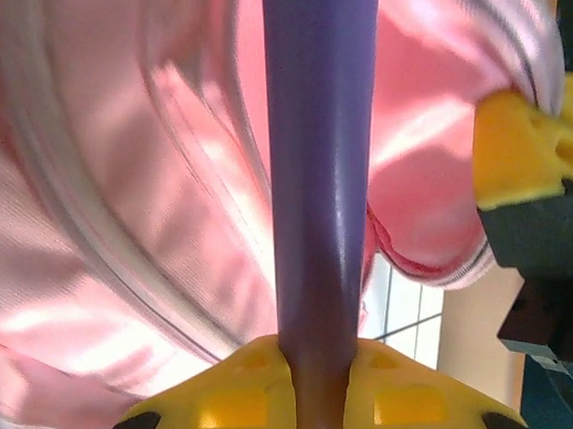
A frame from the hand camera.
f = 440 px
> Judge whether the purple pen at column 321, row 160 lies more than 10 cm away from the camera. (Y/N)
N.
> The spot at column 495, row 249 vs the spot at column 309, row 293, which is nearer the lens?
The spot at column 309, row 293 is closer.
> how much behind the spot at column 460, row 411 is the spot at column 540, row 40
The gap is 4.8 cm.
